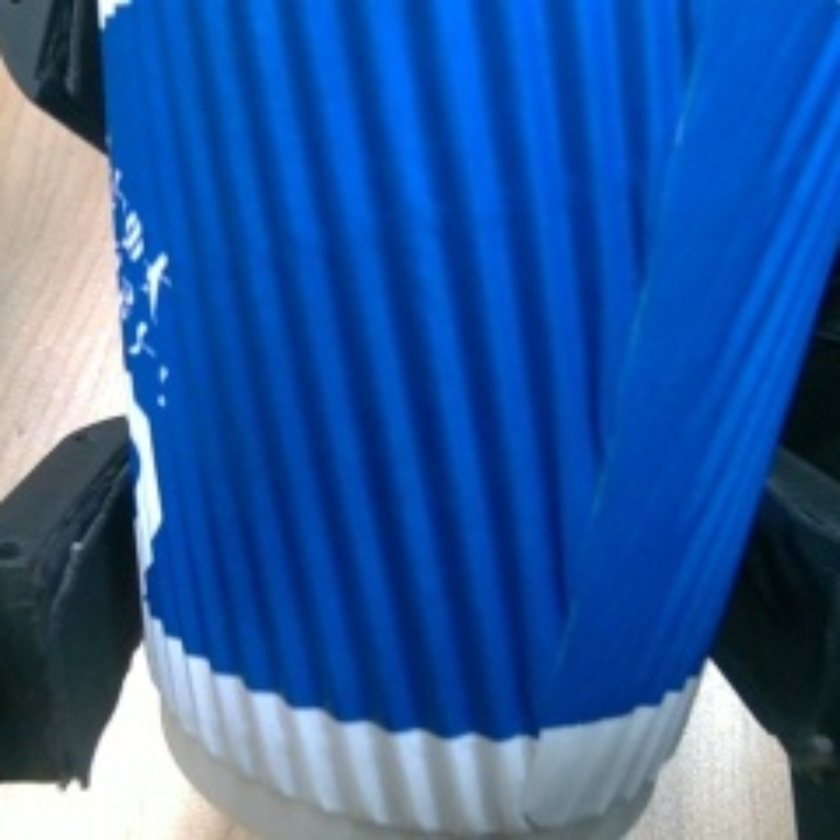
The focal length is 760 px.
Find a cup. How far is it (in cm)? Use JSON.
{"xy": [411, 390], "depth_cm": 5.1}
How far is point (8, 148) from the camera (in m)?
0.234
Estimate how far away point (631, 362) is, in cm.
5.1
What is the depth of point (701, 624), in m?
0.064
